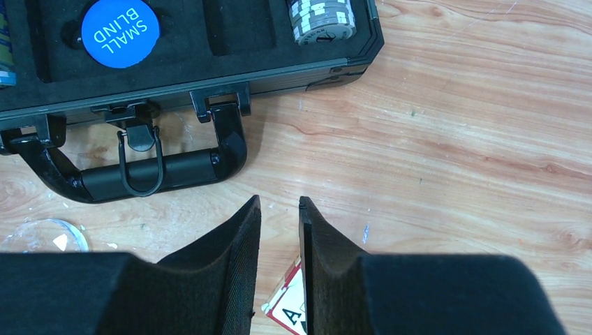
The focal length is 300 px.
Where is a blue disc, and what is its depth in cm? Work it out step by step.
Pixel: (120, 24)
Endpoints: (82, 34), (159, 34)
Apparent size = 159 - 82 = 77 px
Physical size ≈ 5.0 cm
Depth = focal length · physical size / apparent size = 300 · 5.0 / 77 = 19.5 cm
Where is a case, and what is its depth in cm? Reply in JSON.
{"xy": [227, 57], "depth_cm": 18.3}
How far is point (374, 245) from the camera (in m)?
0.234
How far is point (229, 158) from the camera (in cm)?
20.8
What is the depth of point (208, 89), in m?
0.182
